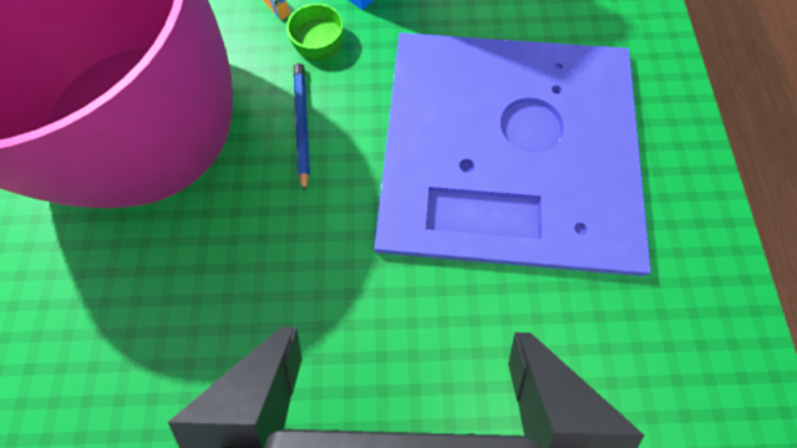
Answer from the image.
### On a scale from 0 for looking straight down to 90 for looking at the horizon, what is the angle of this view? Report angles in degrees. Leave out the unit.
19

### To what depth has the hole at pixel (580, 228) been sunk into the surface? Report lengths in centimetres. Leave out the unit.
0.5

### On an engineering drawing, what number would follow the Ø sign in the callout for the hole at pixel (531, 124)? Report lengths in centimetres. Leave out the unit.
4.5

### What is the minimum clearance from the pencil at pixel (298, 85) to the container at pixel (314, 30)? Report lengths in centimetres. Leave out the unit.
0.8

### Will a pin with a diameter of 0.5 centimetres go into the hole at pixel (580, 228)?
Yes.

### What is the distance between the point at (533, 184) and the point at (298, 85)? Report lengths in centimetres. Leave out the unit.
18.6

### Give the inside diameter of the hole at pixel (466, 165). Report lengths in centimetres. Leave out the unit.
1.1

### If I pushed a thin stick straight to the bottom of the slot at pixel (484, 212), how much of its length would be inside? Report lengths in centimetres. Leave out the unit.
0.7

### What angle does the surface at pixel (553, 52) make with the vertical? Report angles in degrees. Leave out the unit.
90

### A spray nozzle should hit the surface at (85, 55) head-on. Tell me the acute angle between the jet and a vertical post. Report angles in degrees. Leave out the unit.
68

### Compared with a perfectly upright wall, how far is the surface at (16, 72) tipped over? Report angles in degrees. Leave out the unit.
16

